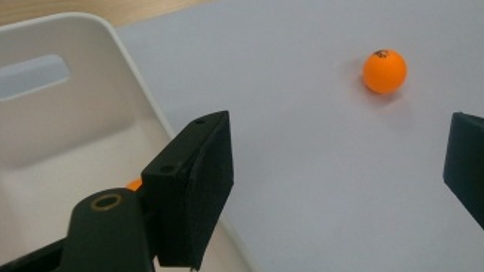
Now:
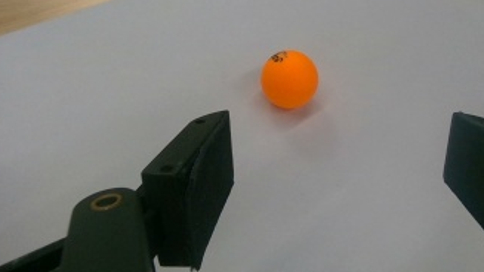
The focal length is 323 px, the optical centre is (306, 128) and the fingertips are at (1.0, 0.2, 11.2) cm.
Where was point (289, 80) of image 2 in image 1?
[386, 72]
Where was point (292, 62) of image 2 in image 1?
[391, 59]
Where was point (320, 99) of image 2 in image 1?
[405, 89]
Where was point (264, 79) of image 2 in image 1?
[366, 68]
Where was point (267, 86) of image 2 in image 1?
[367, 74]
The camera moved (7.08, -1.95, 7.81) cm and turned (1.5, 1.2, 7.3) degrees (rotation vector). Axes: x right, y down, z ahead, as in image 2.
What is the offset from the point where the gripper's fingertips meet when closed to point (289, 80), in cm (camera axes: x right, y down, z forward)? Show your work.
In image 1: (386, 72)
Lens distortion: small
Without the rotation = (386, 72) rotated by (-1.5, -1.2, -7.3) degrees = (371, 72)
Disparity in x = 371 - 289 = 82 px
Pixels from centre = 371 - 306 = 65 px
Depth = (focal length × move right - pixels from centre × move ahead) / disparity = (323 × 7.08 - 65 × 7.81) / 82 = (2286.84 - 507.65) / 82 = 1779.19 / 82 = 21.7 cm
Right of the camera = (x - centre x) × depth / focal length = (289 - 306) × 21.7 / 323 = -1.1 cm
Down from the camera = (y - centre y) × depth / focal length = (80 - 128) × 21.7 / 323 = -3.2 cm
From the fingertips = (right, down, depth) - fingertips = (-1.1, -3.2, 21.7) - (1.0, 0.2, 11.2) = (-2.1, -3.4, 10.5) cm
Would the fingertips close on that exact spot? no
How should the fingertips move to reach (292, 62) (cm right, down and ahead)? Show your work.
In image 1: (391, 59)
Lens distortion: small
Without the rotation = (391, 59) rotated by (-1.5, -1.2, -7.3) degrees = (375, 58)
Disparity in x = 375 - 292 = 83 px
Pixels from centre = 375 - 306 = 69 px
Depth = (focal length × move right - pixels from centre × move ahead) / disparity = (323 × 7.08 - 69 × 7.81) / 83 = (2286.84 - 538.89) / 83 = 1747.95 / 83 = 21.1 cm
Right of the camera = (x - centre x) × depth / focal length = (292 - 306) × 21.1 / 323 = -0.9 cm
Down from the camera = (y - centre y) × depth / focal length = (62 - 128) × 21.1 / 323 = -4.3 cm
From the fingertips = (right, down, depth) - fingertips = (-0.9, -4.3, 21.1) - (1.0, 0.2, 11.2) = (-1.9, -4.5, 9.9) cm
Would the fingertips close on that exact spot? no
